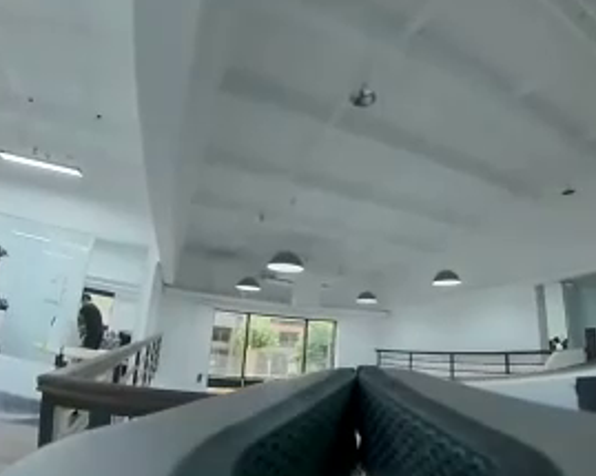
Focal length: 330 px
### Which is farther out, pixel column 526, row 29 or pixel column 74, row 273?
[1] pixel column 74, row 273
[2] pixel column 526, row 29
[1] pixel column 74, row 273

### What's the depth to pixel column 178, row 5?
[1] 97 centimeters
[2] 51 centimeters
[1] 97 centimeters

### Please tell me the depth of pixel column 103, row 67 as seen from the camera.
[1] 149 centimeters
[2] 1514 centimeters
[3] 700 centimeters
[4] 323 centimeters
[4] 323 centimeters

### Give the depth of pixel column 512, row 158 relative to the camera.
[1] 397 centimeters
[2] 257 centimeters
[1] 397 centimeters

